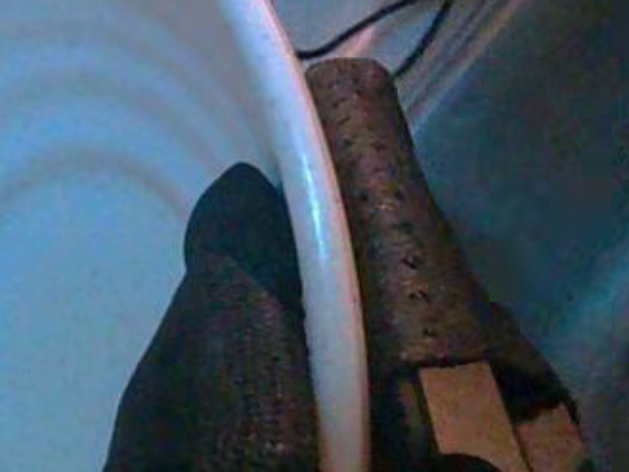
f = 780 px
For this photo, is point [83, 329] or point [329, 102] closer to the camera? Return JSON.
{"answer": "point [329, 102]"}
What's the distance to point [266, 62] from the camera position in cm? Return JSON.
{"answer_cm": 6.8}
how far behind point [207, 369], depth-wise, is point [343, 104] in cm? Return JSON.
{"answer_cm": 2.0}
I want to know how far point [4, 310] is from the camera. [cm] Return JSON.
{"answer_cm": 15.2}
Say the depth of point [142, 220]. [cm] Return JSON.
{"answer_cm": 13.4}
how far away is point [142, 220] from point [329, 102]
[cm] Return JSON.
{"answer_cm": 5.9}
